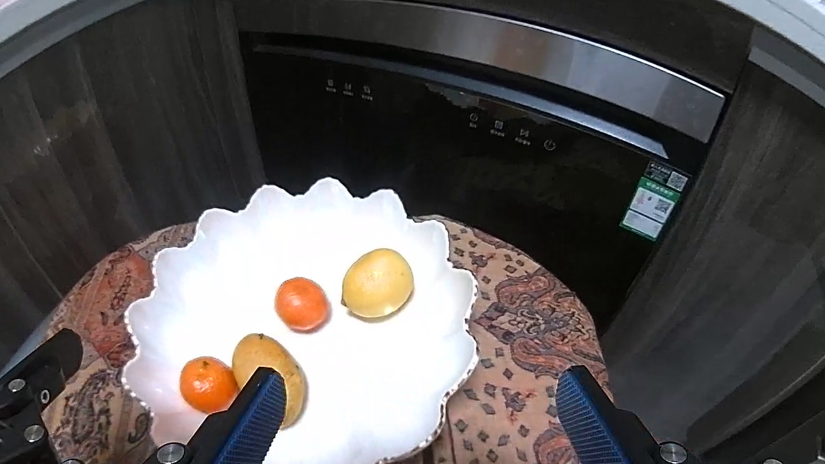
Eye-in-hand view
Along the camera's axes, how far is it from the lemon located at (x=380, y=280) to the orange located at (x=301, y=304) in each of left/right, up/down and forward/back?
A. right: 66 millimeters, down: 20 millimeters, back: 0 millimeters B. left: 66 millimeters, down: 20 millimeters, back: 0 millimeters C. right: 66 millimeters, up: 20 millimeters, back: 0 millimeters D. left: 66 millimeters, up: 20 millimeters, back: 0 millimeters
B
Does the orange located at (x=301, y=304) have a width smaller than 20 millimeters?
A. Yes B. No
B
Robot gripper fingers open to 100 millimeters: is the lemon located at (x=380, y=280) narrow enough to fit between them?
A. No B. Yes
B
